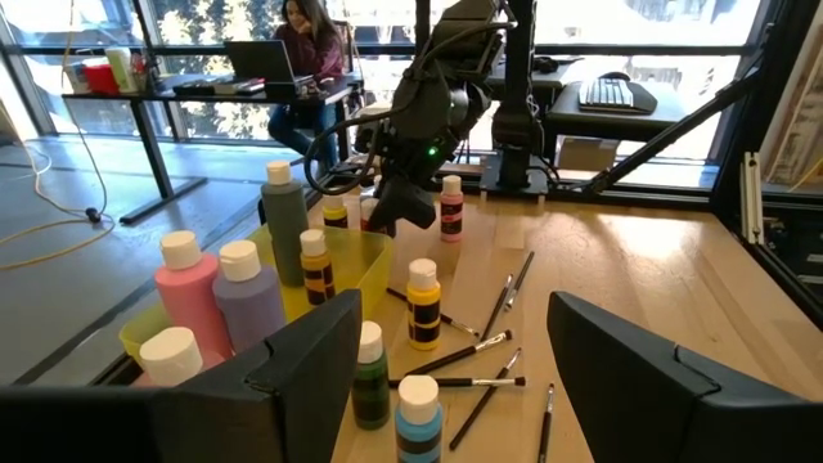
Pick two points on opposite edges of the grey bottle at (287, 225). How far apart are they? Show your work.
True size ≈ 16.2 cm
Edges: (276, 162), (299, 285)
Size in the image = sqrt((299 - 276)^2 + (285 - 162)^2) = 125 px
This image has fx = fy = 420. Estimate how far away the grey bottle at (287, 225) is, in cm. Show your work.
Distance = focal length * true size / size in the image = 420 * 16.2 / 125 = 54.4 cm
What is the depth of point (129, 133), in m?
3.673
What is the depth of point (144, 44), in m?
3.434
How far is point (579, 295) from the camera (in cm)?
53.3
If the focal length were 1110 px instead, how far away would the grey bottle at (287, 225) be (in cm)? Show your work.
Distance = focal length * true size / size in the image = 1110 * 16.2 / 125 = 143.9 cm
